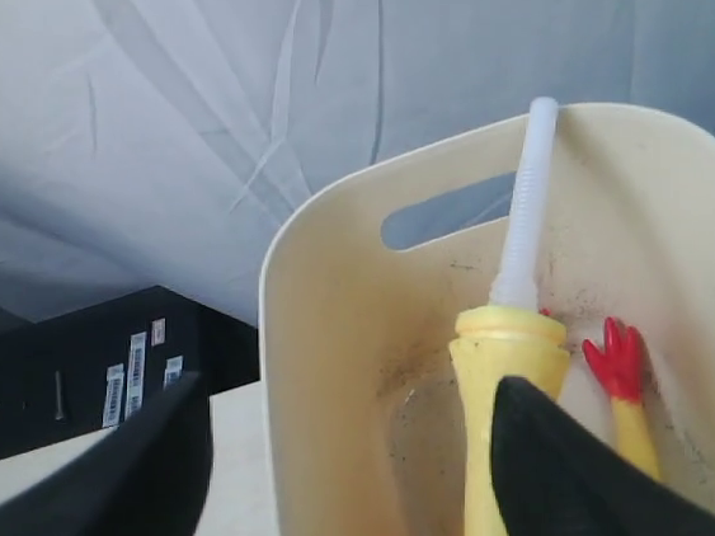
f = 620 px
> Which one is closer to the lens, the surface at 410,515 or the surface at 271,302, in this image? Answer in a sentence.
The surface at 271,302 is nearer the lens.
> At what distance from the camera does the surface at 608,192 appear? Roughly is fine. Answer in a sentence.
It's about 283 mm away.
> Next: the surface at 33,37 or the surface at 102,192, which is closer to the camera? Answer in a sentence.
The surface at 33,37 sits closer.
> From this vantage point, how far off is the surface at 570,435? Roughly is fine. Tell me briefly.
94 mm from the camera.
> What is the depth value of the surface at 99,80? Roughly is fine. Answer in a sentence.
That's 393 mm.
